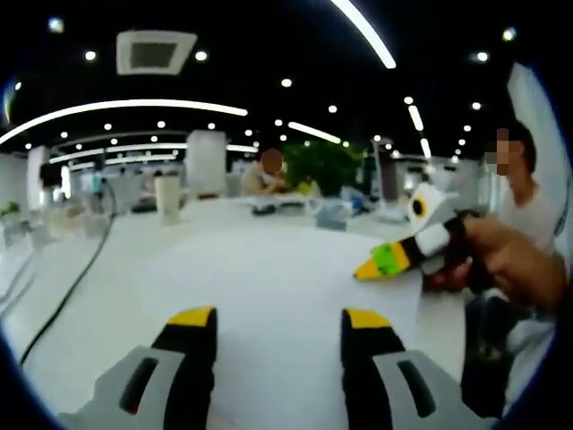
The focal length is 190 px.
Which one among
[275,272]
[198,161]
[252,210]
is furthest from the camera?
[198,161]

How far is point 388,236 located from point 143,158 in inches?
248.17

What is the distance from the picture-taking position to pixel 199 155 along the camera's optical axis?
4.659 m

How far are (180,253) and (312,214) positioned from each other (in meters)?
0.415

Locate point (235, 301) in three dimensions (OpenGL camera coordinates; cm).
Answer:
(-4.6, -7.4, -16.7)

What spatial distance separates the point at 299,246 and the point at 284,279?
0.115 metres

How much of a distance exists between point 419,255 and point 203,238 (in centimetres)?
35.7

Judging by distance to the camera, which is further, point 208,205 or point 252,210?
point 208,205

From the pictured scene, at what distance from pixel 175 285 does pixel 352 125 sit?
5781 millimetres

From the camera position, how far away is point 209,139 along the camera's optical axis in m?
4.744

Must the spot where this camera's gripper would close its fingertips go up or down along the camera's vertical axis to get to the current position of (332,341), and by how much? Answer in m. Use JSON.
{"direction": "down", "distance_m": 0.035}

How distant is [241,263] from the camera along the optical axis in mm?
253

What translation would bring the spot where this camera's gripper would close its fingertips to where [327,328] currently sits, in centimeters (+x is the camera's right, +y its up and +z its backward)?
(3.6, -3.2, -0.7)

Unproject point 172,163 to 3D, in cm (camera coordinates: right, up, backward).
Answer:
(-334.9, 179.9, -483.2)

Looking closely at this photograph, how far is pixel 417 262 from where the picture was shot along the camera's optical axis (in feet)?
0.476

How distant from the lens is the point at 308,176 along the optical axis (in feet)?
2.089

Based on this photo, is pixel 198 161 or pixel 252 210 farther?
pixel 198 161

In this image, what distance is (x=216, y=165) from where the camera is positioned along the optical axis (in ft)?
15.910

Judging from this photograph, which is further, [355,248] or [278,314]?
[355,248]

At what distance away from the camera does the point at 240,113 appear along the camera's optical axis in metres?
4.049

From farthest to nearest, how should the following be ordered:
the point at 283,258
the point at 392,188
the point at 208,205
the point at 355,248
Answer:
1. the point at 208,205
2. the point at 392,188
3. the point at 355,248
4. the point at 283,258

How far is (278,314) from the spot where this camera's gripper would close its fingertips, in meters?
0.038

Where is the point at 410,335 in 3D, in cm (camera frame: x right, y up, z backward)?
(10.0, -8.8, -10.7)

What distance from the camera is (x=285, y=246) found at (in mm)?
323

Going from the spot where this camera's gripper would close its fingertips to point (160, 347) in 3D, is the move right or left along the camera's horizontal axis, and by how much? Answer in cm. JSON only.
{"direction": "left", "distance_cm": 5.3}

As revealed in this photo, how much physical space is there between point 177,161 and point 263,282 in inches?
235.78

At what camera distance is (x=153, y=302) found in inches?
5.70
